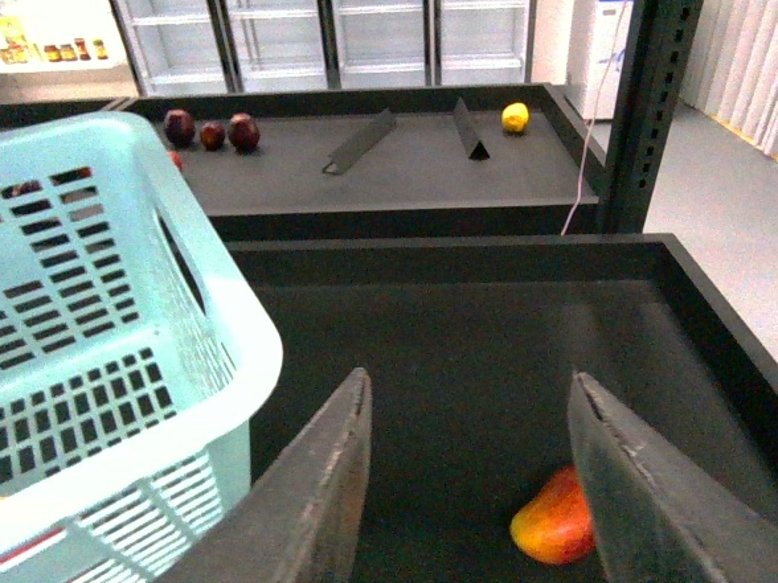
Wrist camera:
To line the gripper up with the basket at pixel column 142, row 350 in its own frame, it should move 24.6 centimetres to the left and 20.8 centimetres down.
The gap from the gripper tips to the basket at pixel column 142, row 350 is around 42.1 centimetres.
